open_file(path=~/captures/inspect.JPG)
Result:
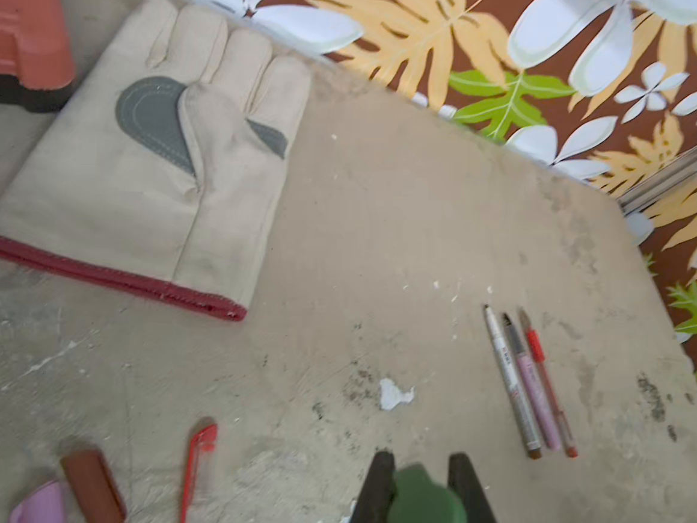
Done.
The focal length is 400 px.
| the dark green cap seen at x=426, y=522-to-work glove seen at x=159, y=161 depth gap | 0.226 m |
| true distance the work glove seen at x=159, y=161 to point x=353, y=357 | 0.179 m |
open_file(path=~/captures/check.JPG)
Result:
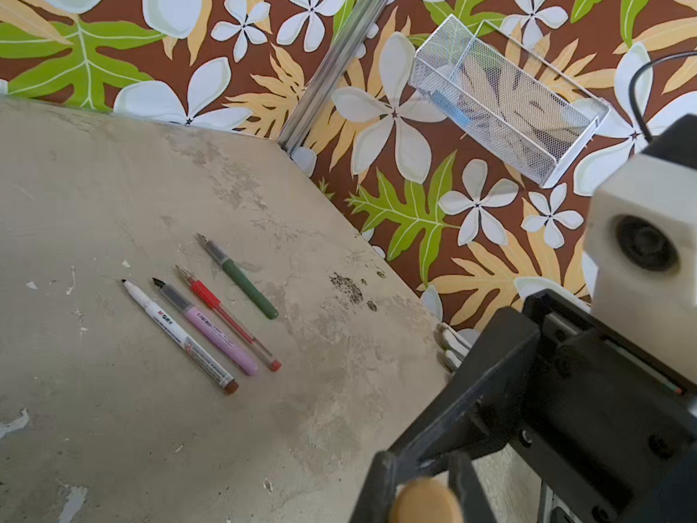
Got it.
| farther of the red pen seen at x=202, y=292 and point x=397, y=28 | Point x=397, y=28 |
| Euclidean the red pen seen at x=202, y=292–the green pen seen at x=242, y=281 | 0.051 m |
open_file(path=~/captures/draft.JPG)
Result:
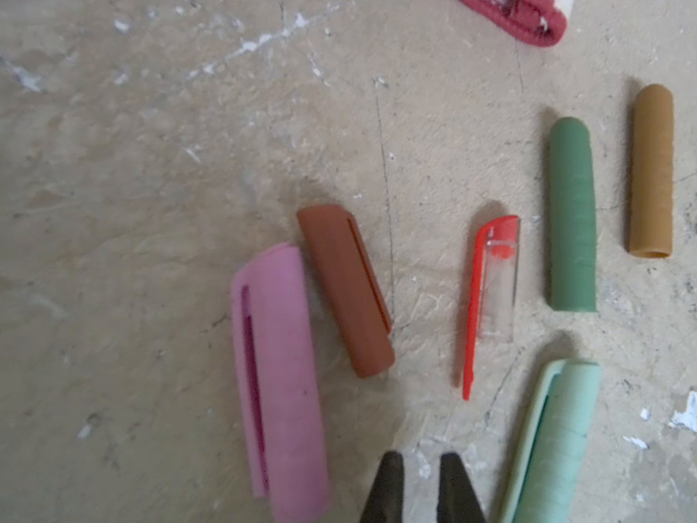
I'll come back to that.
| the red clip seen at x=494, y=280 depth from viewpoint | 0.115 m |
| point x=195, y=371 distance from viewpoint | 0.103 m |
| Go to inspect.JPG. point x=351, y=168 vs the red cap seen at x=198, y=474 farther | Point x=351, y=168 |
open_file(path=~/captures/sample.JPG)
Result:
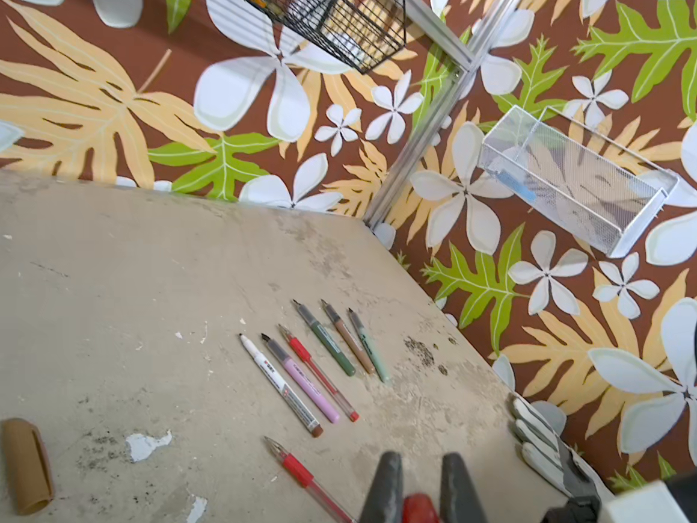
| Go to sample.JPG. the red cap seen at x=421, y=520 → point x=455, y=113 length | 0.862 m |
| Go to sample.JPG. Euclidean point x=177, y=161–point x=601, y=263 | 0.682 m |
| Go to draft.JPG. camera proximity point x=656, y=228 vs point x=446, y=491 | Point x=446, y=491 |
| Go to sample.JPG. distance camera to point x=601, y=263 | 0.631 m |
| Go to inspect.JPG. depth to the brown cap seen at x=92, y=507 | 0.204 m |
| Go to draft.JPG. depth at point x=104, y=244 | 0.102 m |
